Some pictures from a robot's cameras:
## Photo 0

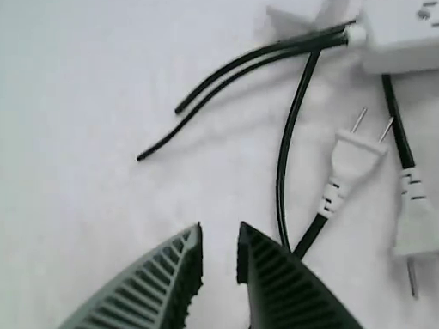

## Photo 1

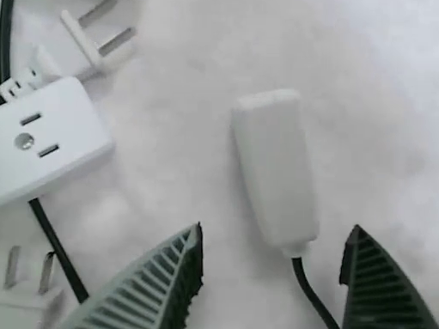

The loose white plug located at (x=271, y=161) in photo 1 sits 15.3 cm from the camera.
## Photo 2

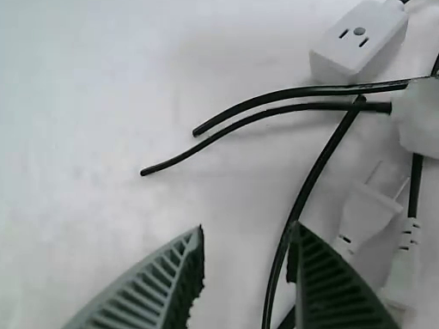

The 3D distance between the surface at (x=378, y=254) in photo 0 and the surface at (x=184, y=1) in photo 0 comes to 20.5 cm.
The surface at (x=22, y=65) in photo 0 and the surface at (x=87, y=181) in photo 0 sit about 13.9 cm from each other.
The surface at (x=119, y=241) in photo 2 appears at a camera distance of 22.5 cm.
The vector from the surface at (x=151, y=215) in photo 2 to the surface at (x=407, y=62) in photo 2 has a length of 17.1 cm.
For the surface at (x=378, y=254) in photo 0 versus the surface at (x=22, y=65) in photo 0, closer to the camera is the surface at (x=378, y=254) in photo 0.
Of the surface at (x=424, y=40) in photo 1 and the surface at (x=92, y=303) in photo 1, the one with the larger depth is the surface at (x=424, y=40) in photo 1.
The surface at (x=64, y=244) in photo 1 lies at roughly 16.9 cm from the camera.
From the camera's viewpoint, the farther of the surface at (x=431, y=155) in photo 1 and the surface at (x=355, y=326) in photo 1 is the surface at (x=431, y=155) in photo 1.
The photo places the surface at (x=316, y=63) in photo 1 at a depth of 15.5 cm.
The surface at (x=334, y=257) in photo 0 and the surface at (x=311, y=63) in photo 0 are 10.2 cm apart.
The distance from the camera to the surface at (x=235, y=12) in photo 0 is 24.9 cm.
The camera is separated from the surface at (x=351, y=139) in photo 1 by 15.5 cm.
